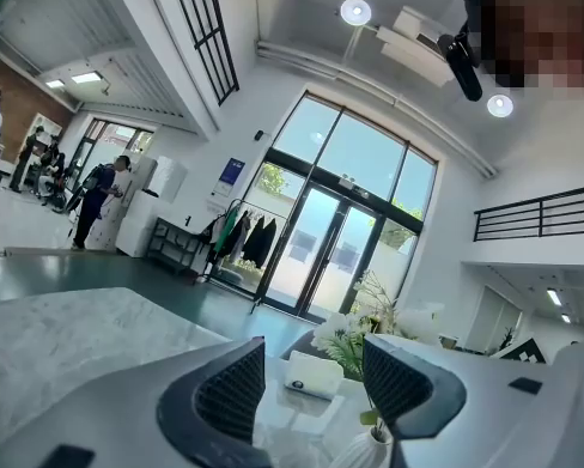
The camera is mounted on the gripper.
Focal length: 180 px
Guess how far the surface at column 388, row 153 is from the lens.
Approximately 3.63 m.
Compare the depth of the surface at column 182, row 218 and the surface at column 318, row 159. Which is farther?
The surface at column 318, row 159, I'd say.
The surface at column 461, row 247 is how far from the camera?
About 3.12 m.
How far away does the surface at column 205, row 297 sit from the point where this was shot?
About 2.43 m from the camera.
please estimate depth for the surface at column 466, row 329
Somewhere near 2.90 m.
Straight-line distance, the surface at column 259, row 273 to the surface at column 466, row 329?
5.16 m
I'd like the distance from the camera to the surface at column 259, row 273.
The depth is 3.32 m.
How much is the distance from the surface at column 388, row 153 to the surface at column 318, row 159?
Somewhere around 1.65 m.
